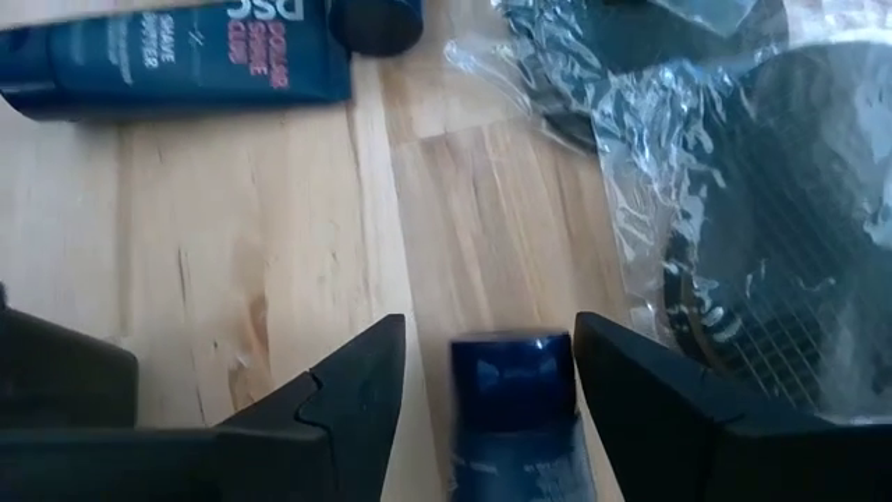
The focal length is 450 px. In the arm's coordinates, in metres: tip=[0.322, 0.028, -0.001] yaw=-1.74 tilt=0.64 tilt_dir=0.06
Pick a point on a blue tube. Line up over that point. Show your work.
Blue tube: at (514, 405)
Where the gripper would land: (499, 327)
Error right in the picture ≈ 0.004 m
Error up in the picture ≈ -0.017 m
Picture right, in the arm's axes = (cos(yaw), sin(yaw)) = (cos(-1.74), sin(-1.74)) = (-0.168, -0.986)
Picture up, in the arm's axes = (-sin(yaw), cos(yaw)) = (0.986, -0.168)
Move = error right · picture right + error up · picture up = 0.004 · (-0.168, -0.986) + (-0.017) · (0.986, -0.168) = (-0.017, -0.001) m
Target = tip + move = (0.322, 0.028) + (-0.017, -0.001) = (0.305, 0.027) m
Distance to move = √((-0.017)² + (-0.001)²) = 0.017 m
Already lined up (within 0.02 m)? 0.017 < 0.02, so yes
